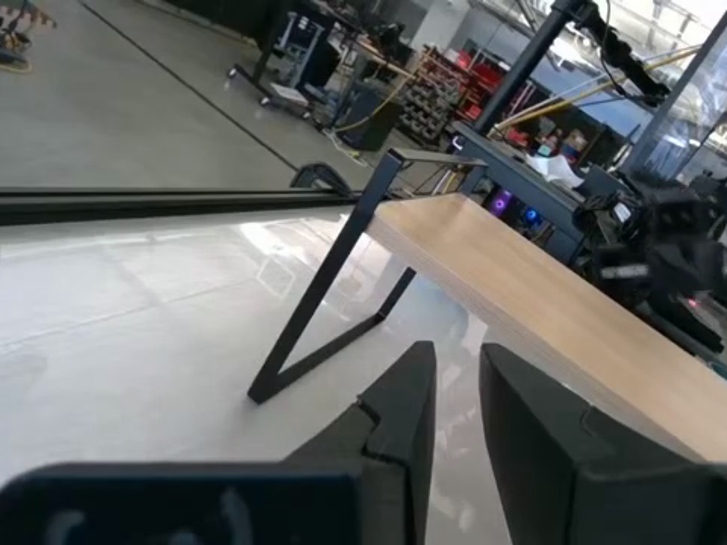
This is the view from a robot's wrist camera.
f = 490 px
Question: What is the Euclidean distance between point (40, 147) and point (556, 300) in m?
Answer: ~2.017 m

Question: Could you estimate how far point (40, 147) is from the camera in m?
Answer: ~1.831 m

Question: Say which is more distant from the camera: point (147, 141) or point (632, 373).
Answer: Point (147, 141)

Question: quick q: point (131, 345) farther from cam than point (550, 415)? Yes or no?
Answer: Yes

